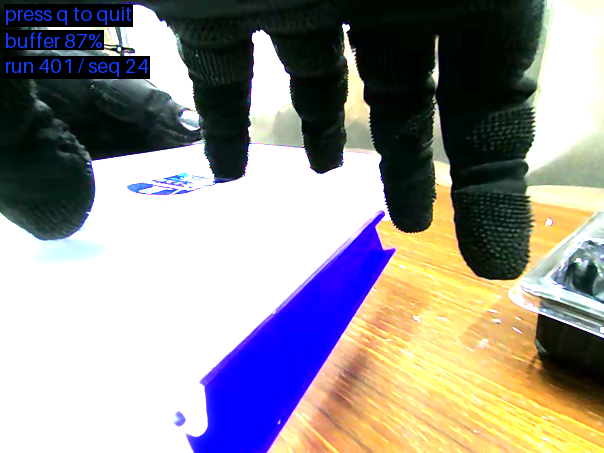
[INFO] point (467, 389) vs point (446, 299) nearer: point (467, 389)
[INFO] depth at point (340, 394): 5 inches
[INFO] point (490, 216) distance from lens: 3 inches
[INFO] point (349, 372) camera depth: 5 inches
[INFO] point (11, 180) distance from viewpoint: 3 inches
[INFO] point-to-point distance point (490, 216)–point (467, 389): 3 inches
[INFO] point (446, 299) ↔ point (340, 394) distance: 3 inches
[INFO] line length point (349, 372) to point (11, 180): 5 inches
